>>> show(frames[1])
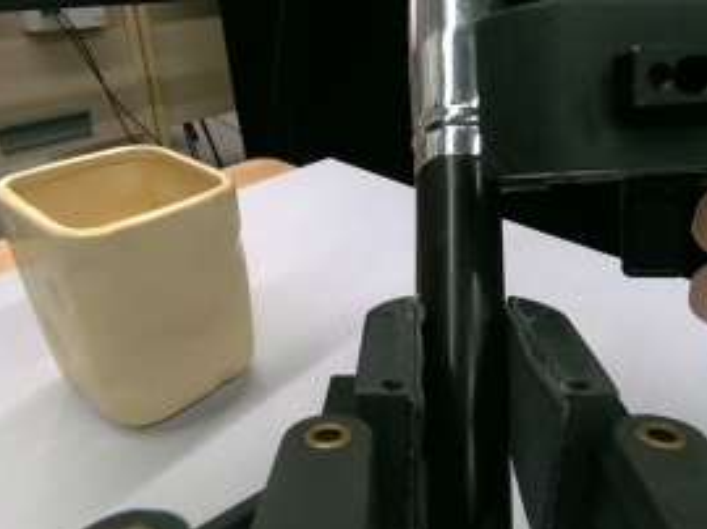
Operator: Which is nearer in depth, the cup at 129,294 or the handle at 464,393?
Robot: the handle
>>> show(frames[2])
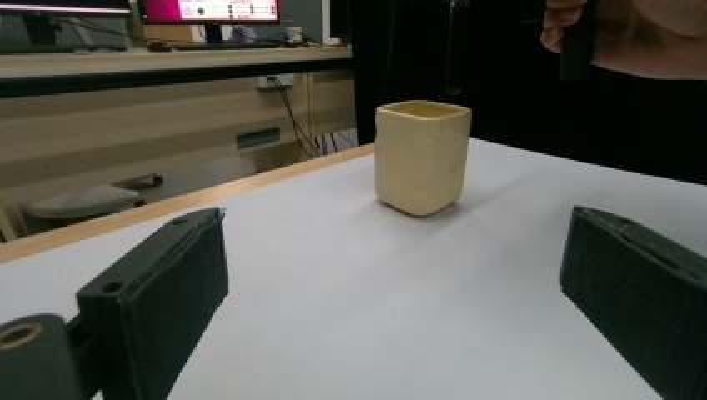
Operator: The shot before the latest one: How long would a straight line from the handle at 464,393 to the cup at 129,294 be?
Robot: about 0.191 meters
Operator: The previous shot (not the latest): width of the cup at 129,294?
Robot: about 0.096 meters
